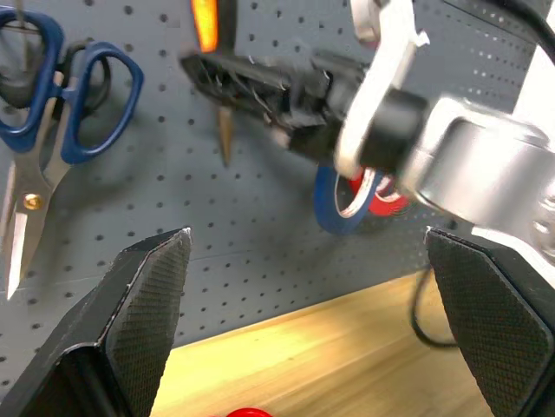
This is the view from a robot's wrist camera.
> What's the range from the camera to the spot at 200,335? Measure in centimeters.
Roughly 40.1 cm
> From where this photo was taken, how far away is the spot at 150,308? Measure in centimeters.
Roughly 7.5 cm
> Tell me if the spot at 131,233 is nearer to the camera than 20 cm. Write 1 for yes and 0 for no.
0
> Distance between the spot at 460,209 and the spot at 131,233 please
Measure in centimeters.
Roughly 26.5 cm
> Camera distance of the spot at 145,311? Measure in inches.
Roughly 2.8 in
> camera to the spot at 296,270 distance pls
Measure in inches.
Roughly 17.8 in
